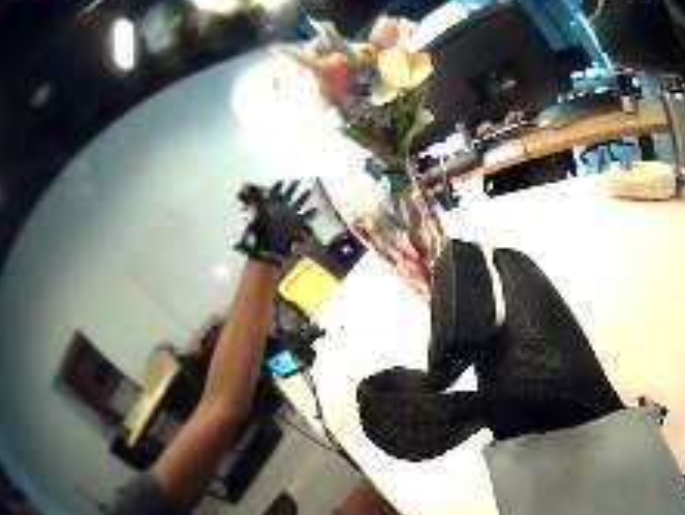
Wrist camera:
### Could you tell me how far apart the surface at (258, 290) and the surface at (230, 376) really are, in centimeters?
15.2 centimeters

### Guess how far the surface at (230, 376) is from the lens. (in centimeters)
34.4 centimeters

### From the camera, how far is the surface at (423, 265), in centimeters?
34.7 centimeters

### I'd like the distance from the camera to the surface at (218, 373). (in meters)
0.346 meters

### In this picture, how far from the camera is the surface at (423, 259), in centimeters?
34.2 centimeters

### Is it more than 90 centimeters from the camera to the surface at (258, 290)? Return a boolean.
false

